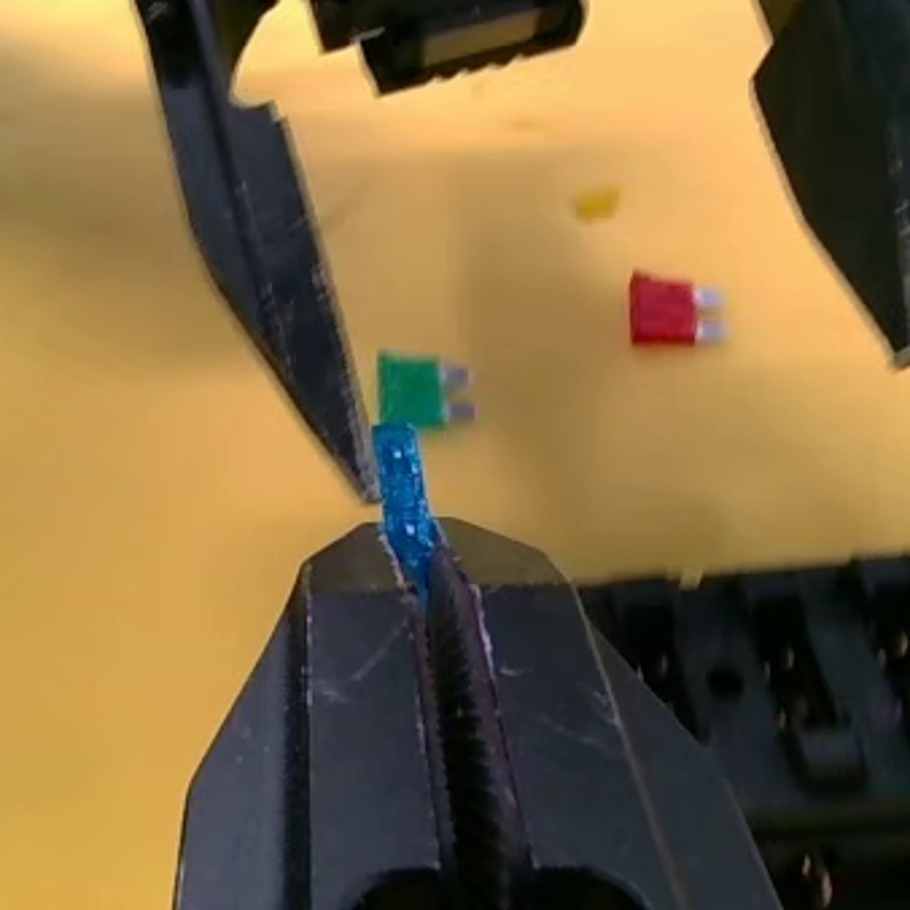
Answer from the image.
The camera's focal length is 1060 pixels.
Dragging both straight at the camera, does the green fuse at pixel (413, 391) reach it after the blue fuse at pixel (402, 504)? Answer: yes
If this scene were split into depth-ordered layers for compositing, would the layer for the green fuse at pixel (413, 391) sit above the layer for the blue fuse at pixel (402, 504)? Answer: no
